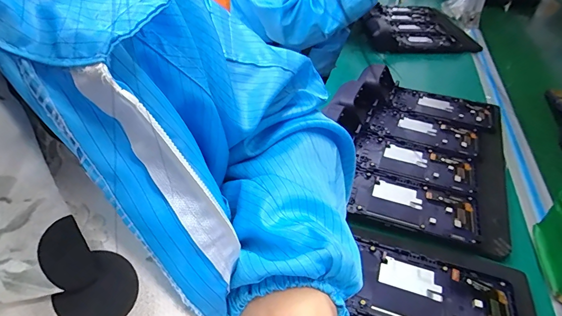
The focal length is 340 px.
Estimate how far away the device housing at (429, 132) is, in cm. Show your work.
Endpoints: (367, 117), (478, 145)
Physical size ≈ 17.7 cm
Size in pixels = sqrt((478 - 367)^2 + (145 - 117)^2) = 114 px
Depth = focal length * physical size / size in pixels = 340 * 17.7 / 114 = 52.8 cm
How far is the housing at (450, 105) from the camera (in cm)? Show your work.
Endpoints: (389, 97), (495, 118)
Physical size ≈ 18.5 cm
Size in pixels = sqrt((495 - 389)^2 + (118 - 97)^2) = 108 px
Depth = focal length * physical size / size in pixels = 340 * 18.5 / 108 = 58.2 cm
